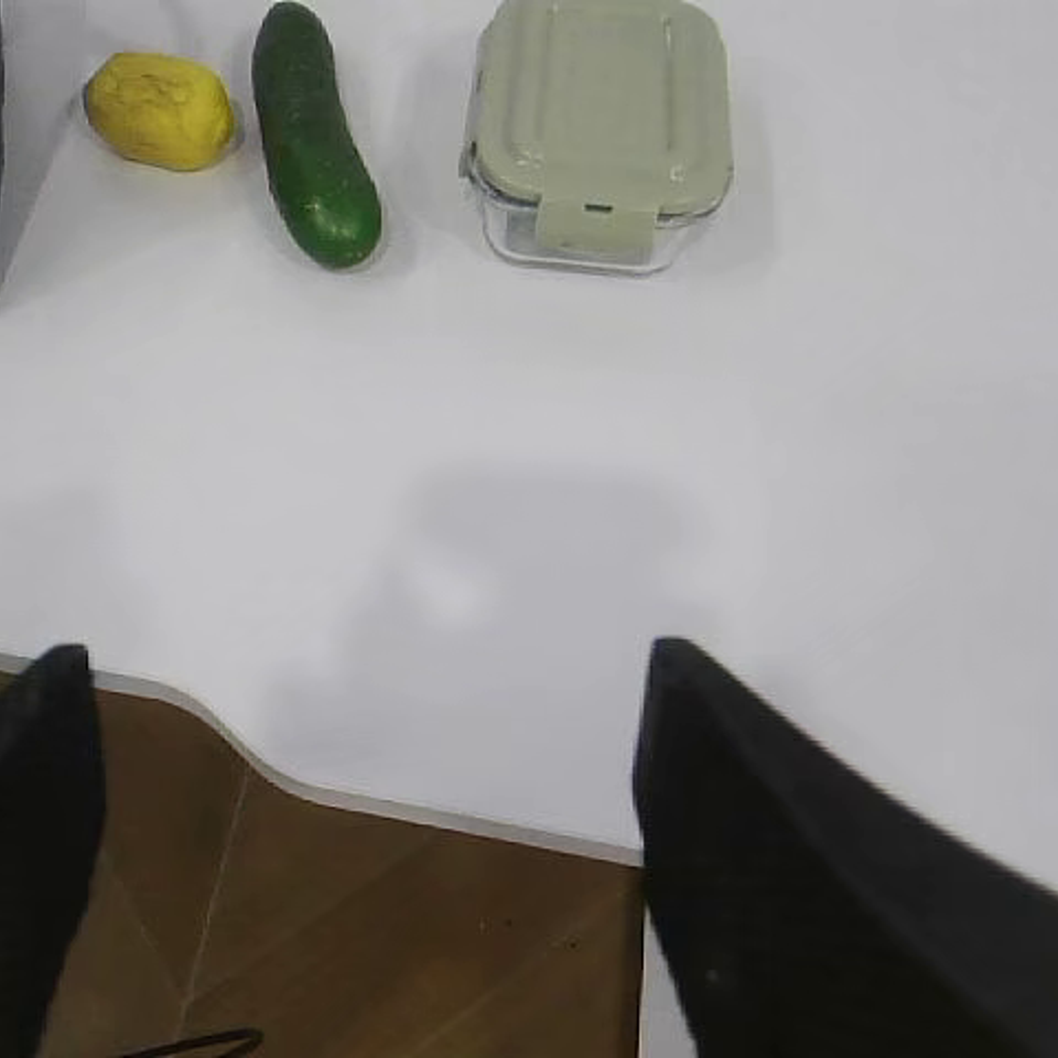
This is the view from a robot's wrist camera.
Query: Turning the photo upside down by spinning it 180 degrees, on which side would the lemon appear, right or left? Answer in JSON.
Result: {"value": "right"}
Query: Where, right or left, would the lemon be in a left-right mirrored copy of the picture? Answer in JSON.
Result: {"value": "right"}
